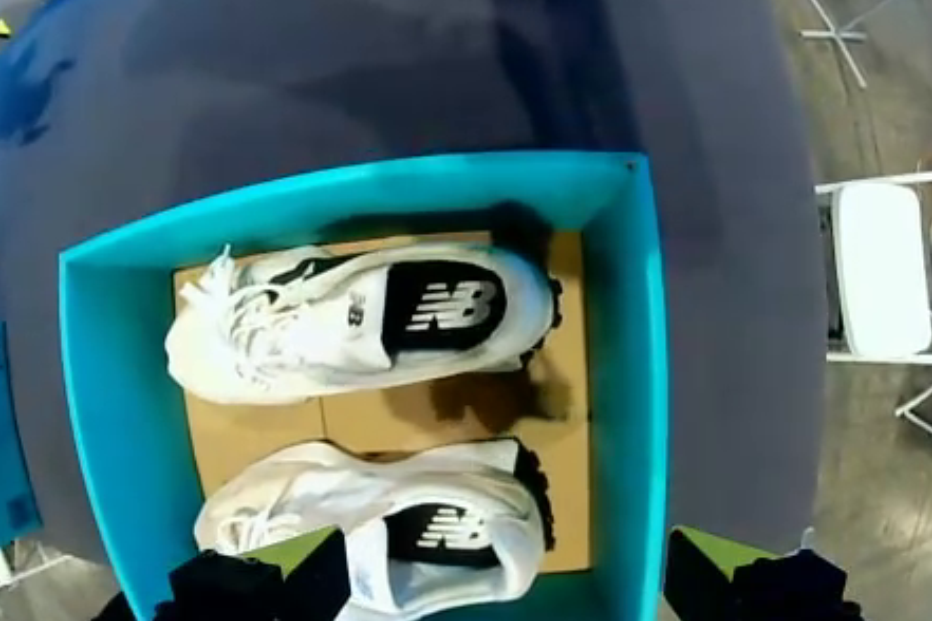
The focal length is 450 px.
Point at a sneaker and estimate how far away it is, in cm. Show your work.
Position in the image: (286, 328)
Edges: (359, 254), (363, 387)
Apparent size = √((363 - 359)² + (387 - 254)²) = 133 px
True size ≈ 7.3 cm
Depth = focal length · true size / apparent size = 450 · 7.3 / 133 = 24.7 cm
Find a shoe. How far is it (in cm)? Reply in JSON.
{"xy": [444, 524], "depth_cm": 30.0}
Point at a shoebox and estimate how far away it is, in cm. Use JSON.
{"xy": [159, 448], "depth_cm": 28.6}
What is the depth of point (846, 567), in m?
1.26
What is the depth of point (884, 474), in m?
1.22
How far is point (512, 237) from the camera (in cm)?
32.3
